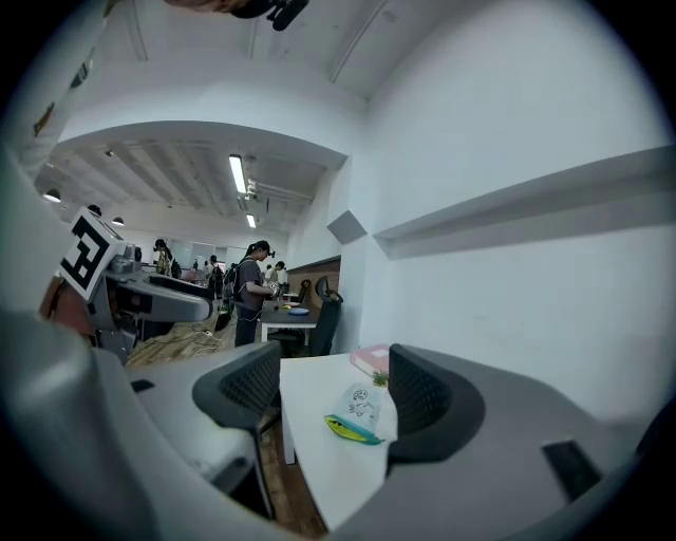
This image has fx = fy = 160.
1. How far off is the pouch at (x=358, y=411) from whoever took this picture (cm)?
It's roughly 33.2 cm from the lens.
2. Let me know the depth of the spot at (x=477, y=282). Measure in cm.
Close to 53.0 cm.
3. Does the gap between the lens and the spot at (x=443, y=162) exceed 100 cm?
Nope
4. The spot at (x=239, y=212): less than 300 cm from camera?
Nope
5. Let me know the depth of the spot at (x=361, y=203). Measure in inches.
Depth: 40.1 in.
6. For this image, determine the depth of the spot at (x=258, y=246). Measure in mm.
It's 1775 mm away.
